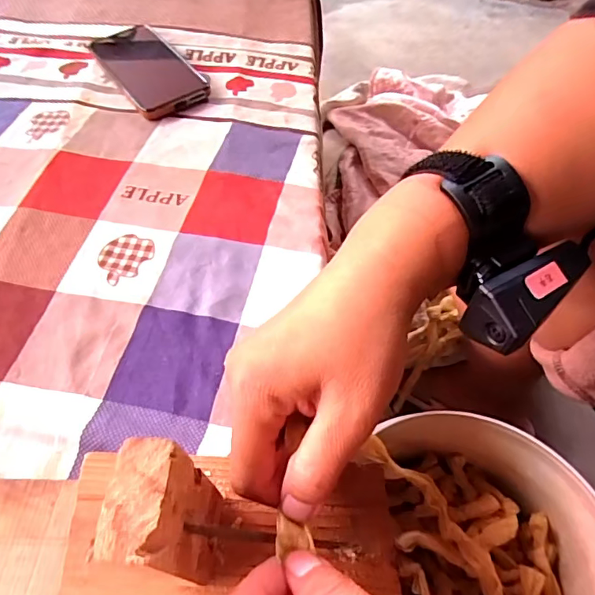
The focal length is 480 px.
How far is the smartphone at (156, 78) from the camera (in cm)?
53.9
